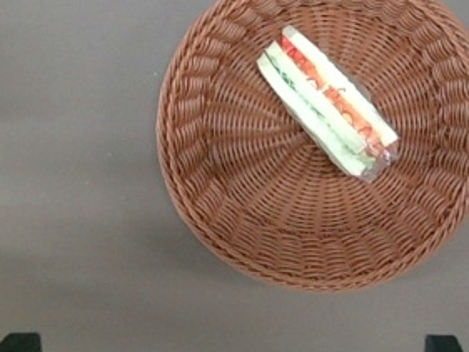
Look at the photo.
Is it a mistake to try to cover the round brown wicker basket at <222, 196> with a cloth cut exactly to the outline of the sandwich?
yes
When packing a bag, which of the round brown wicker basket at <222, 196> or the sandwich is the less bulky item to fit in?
the sandwich
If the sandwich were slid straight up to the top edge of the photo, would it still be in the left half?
no
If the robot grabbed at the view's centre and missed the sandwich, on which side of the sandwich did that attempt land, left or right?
left
